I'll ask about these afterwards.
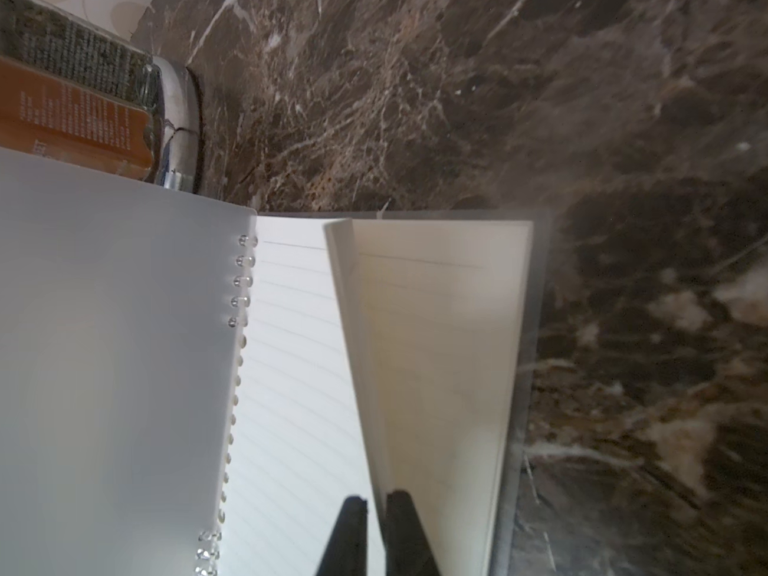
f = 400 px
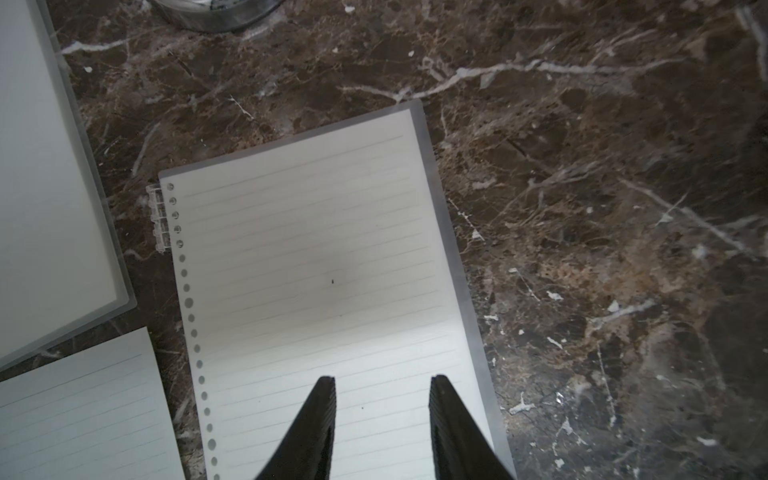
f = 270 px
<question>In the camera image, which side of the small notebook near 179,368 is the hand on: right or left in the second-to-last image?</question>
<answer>right</answer>
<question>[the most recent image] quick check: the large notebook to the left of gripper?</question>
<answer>yep</answer>
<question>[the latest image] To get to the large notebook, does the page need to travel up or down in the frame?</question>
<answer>up</answer>
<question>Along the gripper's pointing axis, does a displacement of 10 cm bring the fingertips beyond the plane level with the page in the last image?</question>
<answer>yep</answer>
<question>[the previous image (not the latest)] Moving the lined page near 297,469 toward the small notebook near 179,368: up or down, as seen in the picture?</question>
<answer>up</answer>
